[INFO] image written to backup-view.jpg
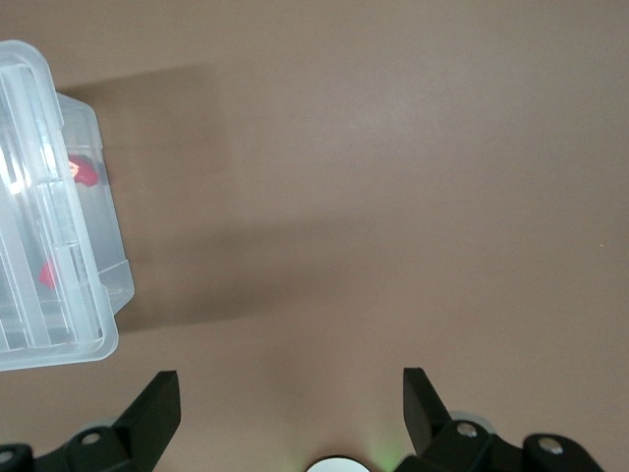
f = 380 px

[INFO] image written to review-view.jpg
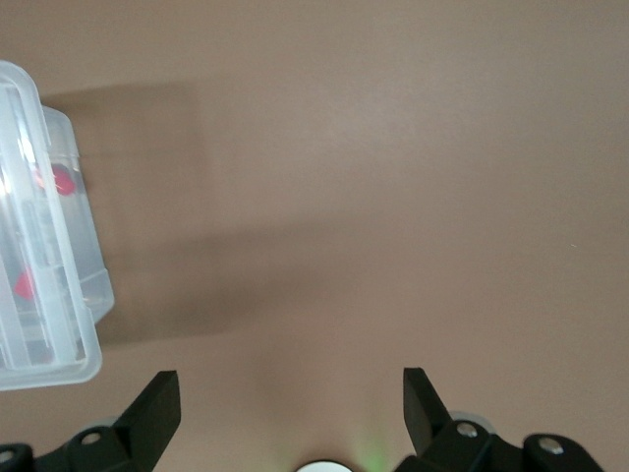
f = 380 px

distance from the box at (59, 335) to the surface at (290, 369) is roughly 13.9 inches
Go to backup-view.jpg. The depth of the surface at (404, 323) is 25.0 inches.
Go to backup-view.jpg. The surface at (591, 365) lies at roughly 24.8 inches from the camera.
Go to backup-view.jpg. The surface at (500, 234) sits 23.4 inches from the camera.
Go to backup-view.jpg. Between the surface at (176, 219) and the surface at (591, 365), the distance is 28.8 inches.
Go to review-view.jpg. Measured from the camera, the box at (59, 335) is 18.6 inches away.
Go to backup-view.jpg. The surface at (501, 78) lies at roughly 21.6 inches from the camera.
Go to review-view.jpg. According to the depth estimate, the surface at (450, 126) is 22.7 inches from the camera.
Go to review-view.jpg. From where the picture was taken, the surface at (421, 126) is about 22.7 inches away.
